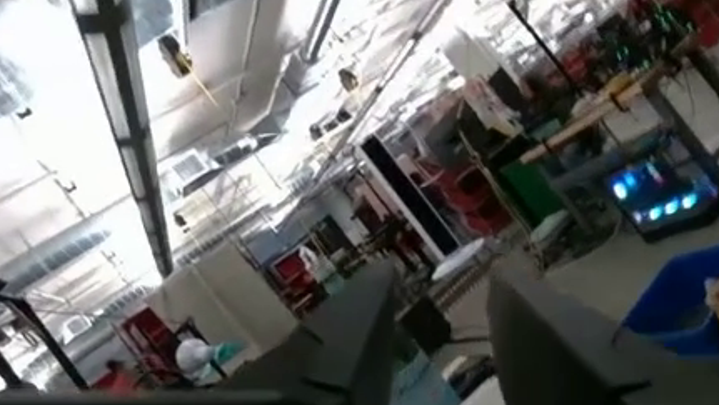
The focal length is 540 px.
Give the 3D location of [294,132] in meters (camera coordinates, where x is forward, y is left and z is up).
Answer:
(4.694, 0.551, 0.606)

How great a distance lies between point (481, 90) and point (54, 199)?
320.5 centimetres

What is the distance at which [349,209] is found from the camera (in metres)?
4.75

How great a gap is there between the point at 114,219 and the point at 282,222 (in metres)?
1.32

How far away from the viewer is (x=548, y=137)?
342.6 centimetres

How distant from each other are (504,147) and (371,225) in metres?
1.31

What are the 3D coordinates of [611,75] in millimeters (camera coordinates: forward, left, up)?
(3280, -1587, 798)

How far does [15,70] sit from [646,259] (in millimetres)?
3468

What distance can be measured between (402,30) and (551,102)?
4.888ft

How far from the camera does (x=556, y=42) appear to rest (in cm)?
388.7

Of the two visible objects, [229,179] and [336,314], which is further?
[229,179]

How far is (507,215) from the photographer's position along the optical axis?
13.353ft

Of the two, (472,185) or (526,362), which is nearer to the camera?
(526,362)

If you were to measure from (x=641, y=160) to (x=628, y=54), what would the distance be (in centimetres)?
66.8

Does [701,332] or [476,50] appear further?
[476,50]

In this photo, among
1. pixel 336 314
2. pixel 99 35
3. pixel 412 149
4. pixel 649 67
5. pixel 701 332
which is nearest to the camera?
pixel 336 314

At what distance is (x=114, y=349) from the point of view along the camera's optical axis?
418.9 centimetres

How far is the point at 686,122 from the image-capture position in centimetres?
306.4

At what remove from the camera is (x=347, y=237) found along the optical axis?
4.66 meters

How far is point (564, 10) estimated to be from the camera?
13.173 feet

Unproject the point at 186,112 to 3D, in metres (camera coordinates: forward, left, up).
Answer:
(4.217, 1.322, 0.694)

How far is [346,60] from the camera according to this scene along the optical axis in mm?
4538

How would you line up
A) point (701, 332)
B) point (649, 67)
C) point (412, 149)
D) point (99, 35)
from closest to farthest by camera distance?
point (701, 332), point (99, 35), point (649, 67), point (412, 149)
